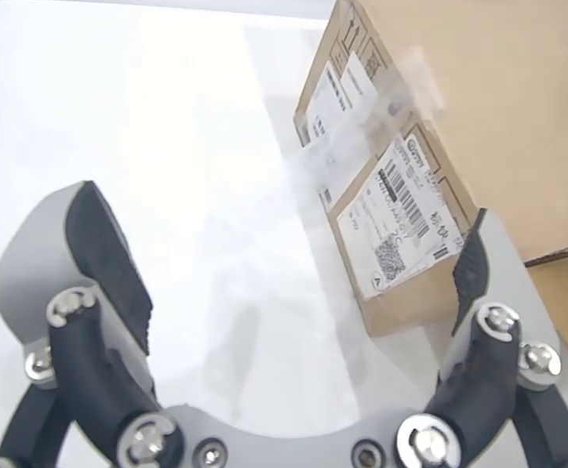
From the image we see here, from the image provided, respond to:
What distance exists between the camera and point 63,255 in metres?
0.08

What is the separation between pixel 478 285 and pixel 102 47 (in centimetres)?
43.3

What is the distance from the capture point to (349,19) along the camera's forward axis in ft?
0.90

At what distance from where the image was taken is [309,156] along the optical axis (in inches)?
15.01

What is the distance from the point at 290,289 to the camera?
32.2 cm

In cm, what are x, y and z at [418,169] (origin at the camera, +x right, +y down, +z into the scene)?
(8.5, -4.0, 23.2)

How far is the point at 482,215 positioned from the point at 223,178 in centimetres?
26.4

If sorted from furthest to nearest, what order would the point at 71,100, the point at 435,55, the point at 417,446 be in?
1. the point at 71,100
2. the point at 435,55
3. the point at 417,446

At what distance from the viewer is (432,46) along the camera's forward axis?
0.23 meters

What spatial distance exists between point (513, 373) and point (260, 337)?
23.6 cm

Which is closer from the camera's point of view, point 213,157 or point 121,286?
point 121,286

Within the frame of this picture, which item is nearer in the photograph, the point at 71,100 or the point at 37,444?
the point at 37,444

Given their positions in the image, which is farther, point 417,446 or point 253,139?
point 253,139

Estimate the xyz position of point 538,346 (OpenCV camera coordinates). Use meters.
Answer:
(0.057, 0.025, 0.085)

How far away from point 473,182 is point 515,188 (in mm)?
20

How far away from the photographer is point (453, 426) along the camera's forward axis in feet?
0.22

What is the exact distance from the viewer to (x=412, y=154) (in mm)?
234

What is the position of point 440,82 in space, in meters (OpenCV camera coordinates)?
(0.095, -0.092, 0.217)

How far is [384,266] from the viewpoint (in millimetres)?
286

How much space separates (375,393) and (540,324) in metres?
0.23

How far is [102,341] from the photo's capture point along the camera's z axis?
0.08 m

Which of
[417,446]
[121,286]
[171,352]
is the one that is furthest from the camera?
[171,352]

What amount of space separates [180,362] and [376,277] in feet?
0.52
